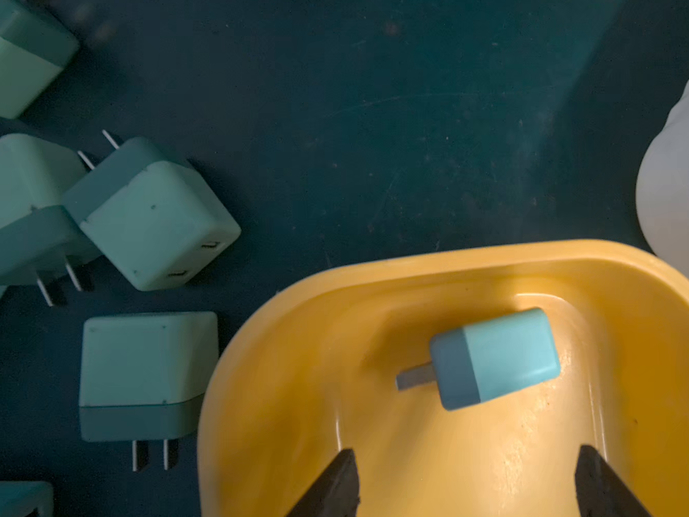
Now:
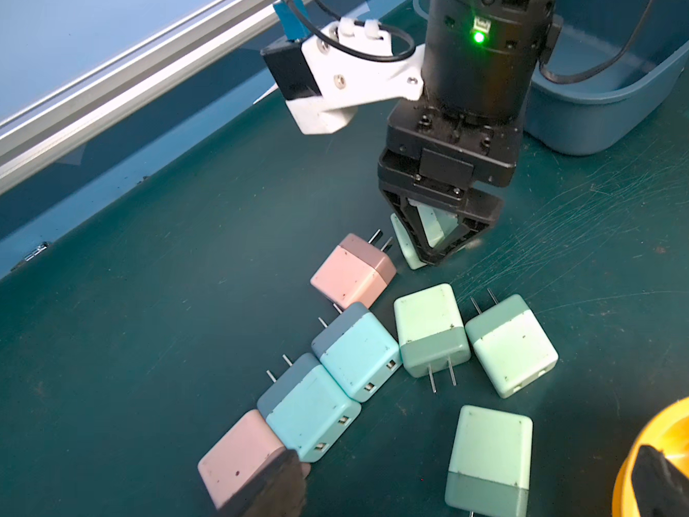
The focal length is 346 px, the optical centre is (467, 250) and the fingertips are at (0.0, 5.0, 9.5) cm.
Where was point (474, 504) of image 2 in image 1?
[119, 434]
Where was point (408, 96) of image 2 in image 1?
out of view
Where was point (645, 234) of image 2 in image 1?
[371, 1]
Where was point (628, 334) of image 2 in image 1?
[343, 169]
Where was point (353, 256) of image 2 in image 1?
out of view
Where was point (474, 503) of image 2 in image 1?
[119, 433]
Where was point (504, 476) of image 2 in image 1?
[150, 395]
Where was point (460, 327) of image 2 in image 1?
[50, 206]
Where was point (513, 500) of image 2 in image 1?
[168, 418]
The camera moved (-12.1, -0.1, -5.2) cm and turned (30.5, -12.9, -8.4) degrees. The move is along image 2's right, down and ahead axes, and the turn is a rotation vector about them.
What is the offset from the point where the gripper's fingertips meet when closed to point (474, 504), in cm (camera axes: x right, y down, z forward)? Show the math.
Match in image 1: (119, 434)
Lens distortion: small
Corrected for the turn = (119, 434) rotated by (-30.5, 12.9, 8.4) degrees = (92, 621)
Parallax in x = 92 - 474 = -382 px
Pixels from centre = 92 - 467 = -375 px
Depth = (focal length × move right - pixels from centre × move ahead) / parallax = (346 × (-12.1) - (-375) × (-5.2)) / (-382) = (-4186.6 - 1950) / (-382) = -6136.6 / (-382) = 16.1 cm
Right of the camera ≈ 0.3 cm
Down from the camera ≈ 11.0 cm
Offset = (right, down, depth) - fingertips = (0.3, 11.0, 16.1) - (0.0, 5.0, 9.5) = (0.3, 6.0, 6.6) cm
Between the fingers? no
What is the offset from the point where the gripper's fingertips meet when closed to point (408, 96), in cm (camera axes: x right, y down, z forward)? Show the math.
Match in image 1: out of view, so can't triangulate
Estimated depth ≈ 16.9 cm
Right of the camera ≈ -2.9 cm
Down from the camera ≈ -7.0 cm
Offset = (right, down, depth) - fingertips = (-2.9, -7.0, 16.9) - (0.0, 5.0, 9.5) = (-2.9, -12.0, 7.4) cm
Between the fingers? no
